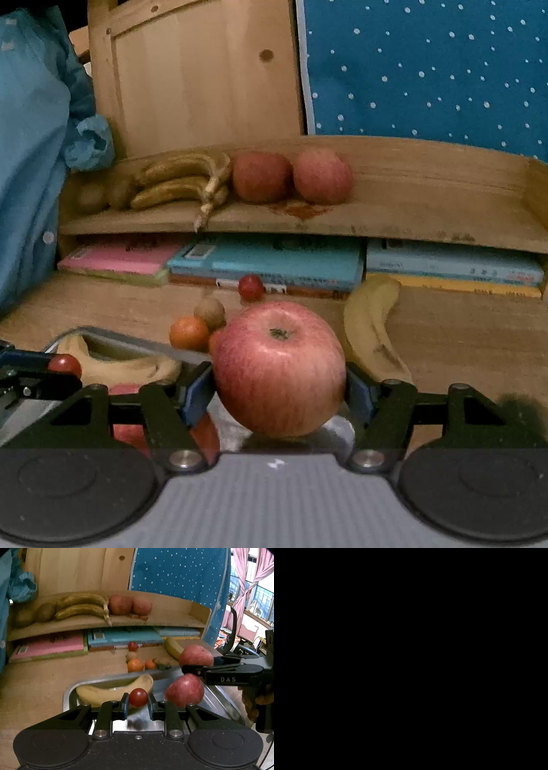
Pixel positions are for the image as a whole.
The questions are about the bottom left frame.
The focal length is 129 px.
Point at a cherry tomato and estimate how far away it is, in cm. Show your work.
Pixel: (138, 697)
Endpoints: (138, 688), (138, 708)
Size in pixels = 708 − 688 = 20 px
Physical size ≈ 2.4 cm
Distance from the camera = focal length × physical size ÷ size in pixels = 129 × 2.4 ÷ 20 = 15.5 cm
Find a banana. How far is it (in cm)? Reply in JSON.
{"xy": [106, 692], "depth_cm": 17.9}
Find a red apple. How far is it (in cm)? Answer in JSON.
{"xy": [186, 690], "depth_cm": 15.9}
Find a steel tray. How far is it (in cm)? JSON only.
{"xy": [68, 695], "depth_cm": 17.8}
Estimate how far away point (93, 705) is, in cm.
17.1
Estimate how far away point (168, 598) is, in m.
0.427
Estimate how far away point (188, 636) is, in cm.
46.1
